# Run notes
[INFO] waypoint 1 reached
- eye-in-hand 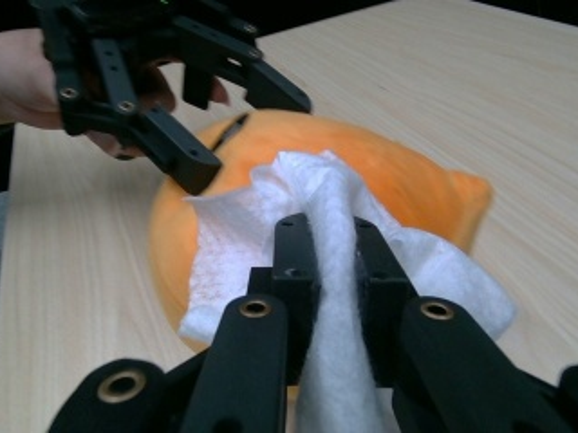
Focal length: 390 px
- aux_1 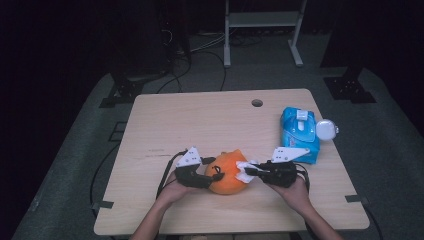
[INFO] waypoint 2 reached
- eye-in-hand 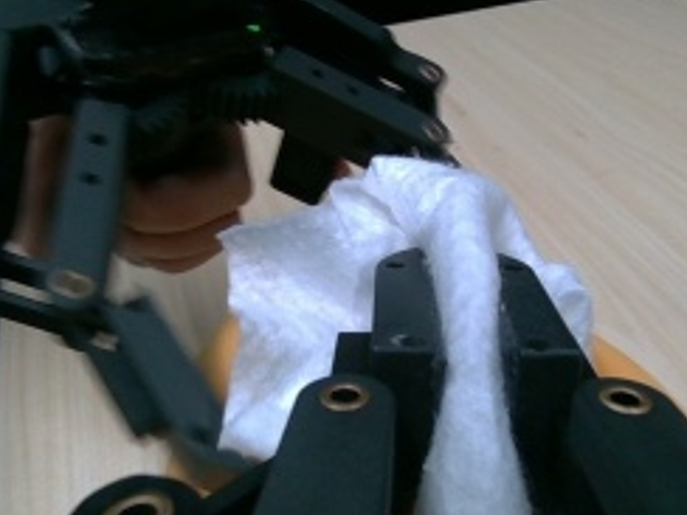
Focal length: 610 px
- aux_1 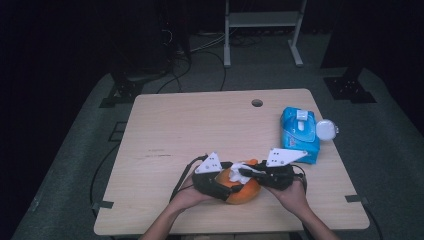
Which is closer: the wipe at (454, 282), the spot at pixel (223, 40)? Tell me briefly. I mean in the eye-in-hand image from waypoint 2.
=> The wipe at (454, 282) is closer.
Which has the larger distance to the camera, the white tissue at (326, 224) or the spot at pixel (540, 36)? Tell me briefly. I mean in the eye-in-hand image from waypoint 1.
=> I think the spot at pixel (540, 36).
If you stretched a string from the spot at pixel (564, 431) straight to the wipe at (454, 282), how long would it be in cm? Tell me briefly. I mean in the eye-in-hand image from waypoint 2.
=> It's about 2.9 cm.
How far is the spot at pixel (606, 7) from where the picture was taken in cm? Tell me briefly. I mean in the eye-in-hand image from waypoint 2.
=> Estimated at 55.6 cm.
